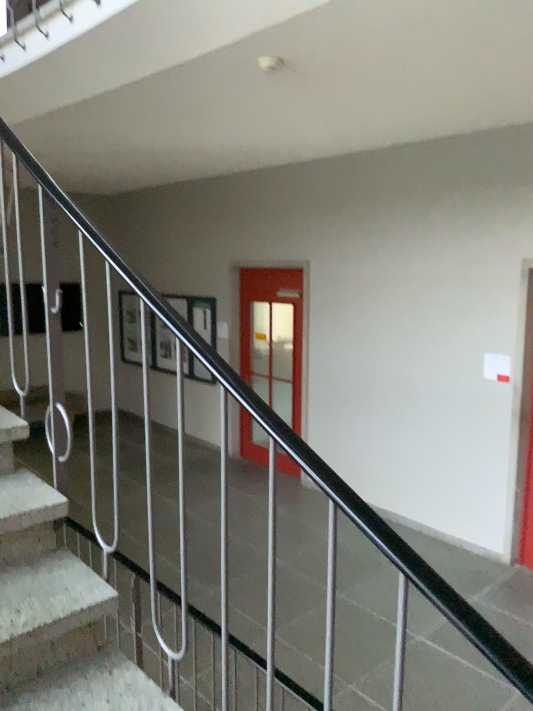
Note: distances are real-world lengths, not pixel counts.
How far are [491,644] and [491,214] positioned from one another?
4.34 meters

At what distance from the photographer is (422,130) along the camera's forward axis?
15.1ft

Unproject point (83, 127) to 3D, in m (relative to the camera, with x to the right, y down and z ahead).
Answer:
(-1.32, -1.60, 4.30)

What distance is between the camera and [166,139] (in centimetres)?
469

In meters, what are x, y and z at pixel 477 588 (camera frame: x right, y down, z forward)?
(1.68, 1.91, 4.70)

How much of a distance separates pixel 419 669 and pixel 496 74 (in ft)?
11.1

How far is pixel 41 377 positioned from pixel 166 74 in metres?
1.97

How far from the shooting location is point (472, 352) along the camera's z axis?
15.9 ft

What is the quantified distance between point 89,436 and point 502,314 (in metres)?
3.78

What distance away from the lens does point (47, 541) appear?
1.79 meters

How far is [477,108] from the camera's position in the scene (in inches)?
152

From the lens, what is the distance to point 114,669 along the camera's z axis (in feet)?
4.89

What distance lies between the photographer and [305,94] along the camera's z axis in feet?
11.5

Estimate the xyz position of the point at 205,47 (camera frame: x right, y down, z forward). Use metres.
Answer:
(-0.28, -1.42, 2.80)

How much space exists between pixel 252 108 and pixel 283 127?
634mm

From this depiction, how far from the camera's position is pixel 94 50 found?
315 centimetres

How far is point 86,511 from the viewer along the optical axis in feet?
5.79

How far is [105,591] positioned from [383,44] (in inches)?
101
